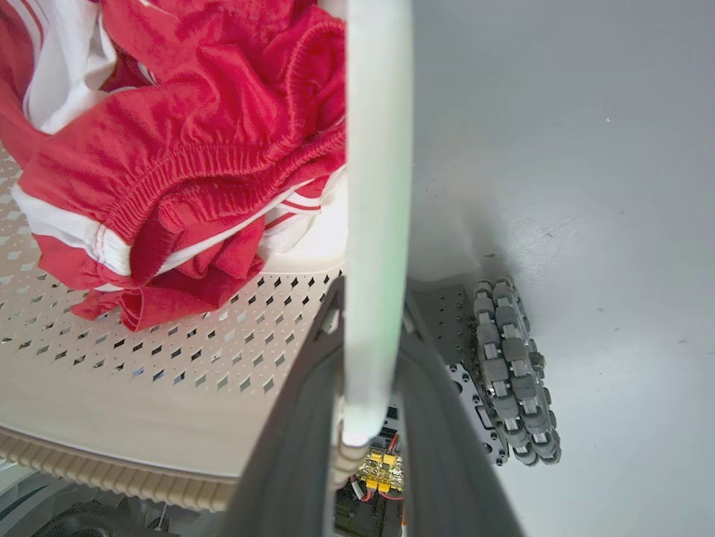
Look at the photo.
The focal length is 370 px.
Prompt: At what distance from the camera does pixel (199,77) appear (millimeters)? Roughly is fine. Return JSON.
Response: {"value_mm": 183}

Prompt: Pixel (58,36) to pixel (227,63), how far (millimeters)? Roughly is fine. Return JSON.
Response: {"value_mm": 109}

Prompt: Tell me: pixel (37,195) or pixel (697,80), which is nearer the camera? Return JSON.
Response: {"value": "pixel (37,195)"}

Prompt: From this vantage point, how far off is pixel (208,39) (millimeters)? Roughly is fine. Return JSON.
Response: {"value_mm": 182}

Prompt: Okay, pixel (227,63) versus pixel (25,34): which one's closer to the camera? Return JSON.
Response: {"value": "pixel (227,63)"}

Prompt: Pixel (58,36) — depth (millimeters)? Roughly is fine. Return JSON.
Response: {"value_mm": 198}

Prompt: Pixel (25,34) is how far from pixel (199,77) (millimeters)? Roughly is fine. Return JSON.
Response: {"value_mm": 134}

